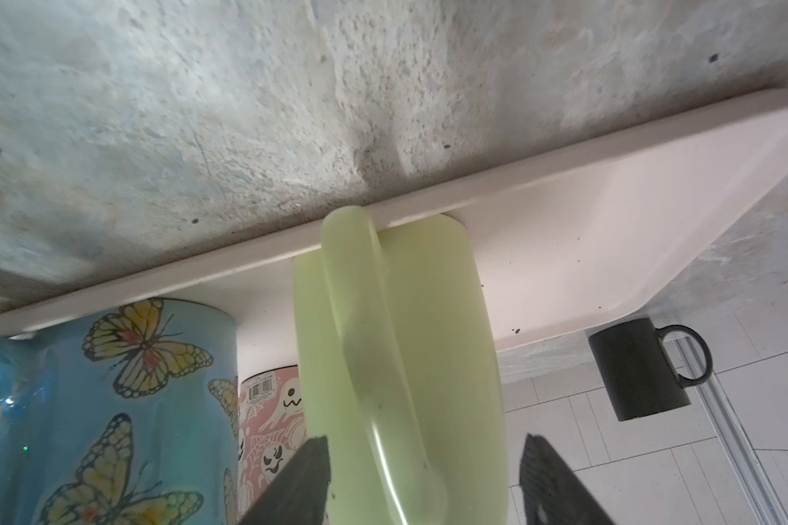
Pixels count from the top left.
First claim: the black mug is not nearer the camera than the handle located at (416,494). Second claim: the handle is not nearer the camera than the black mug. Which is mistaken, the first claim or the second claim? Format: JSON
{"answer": "the second claim"}
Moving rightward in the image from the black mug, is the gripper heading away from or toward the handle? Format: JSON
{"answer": "away from"}
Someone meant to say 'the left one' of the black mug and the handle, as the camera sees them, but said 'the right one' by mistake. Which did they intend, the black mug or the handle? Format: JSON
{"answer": "the handle"}
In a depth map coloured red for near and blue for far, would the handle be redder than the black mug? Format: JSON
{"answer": "yes"}
